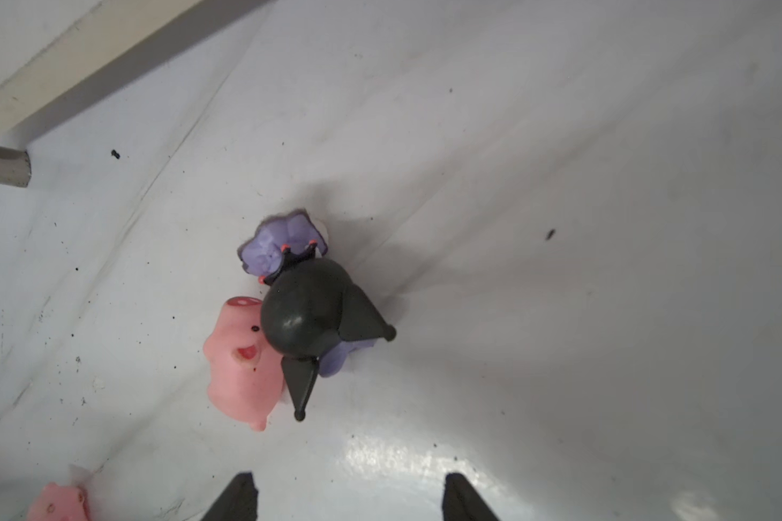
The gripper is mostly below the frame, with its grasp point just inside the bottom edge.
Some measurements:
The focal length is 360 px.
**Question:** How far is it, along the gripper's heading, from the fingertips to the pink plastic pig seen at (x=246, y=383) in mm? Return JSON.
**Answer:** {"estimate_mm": 45}

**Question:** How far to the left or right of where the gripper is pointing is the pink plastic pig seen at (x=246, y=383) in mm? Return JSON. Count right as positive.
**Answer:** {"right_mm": -36}

